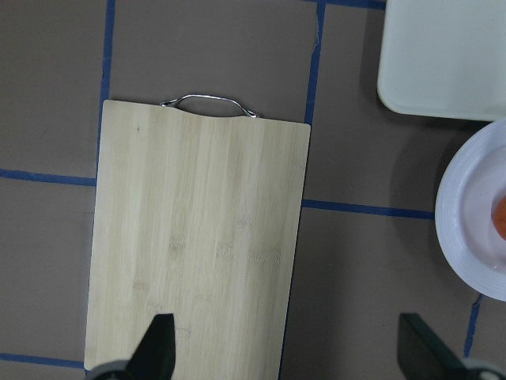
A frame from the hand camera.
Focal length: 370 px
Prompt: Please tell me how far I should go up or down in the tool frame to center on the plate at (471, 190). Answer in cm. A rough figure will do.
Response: 3 cm up

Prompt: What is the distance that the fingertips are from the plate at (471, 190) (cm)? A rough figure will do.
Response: 36 cm

